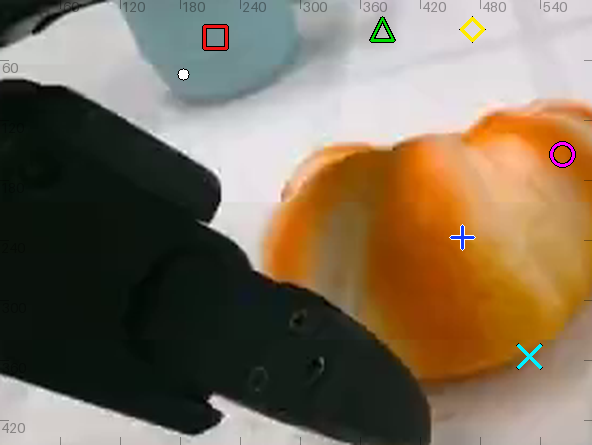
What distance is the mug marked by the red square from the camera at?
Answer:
About 367 millimeters.
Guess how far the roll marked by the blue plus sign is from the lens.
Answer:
About 187 millimeters.
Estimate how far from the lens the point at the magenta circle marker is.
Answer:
About 199 millimeters.
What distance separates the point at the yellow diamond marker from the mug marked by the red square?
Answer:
About 112 millimeters.
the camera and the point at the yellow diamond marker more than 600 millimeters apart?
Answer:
No.
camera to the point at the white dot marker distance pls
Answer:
About 380 millimeters.
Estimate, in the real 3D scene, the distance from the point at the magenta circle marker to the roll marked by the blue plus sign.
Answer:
About 36 millimeters.
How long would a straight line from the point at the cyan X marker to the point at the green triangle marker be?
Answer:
About 223 millimeters.
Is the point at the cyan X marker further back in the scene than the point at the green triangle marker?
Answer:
No.
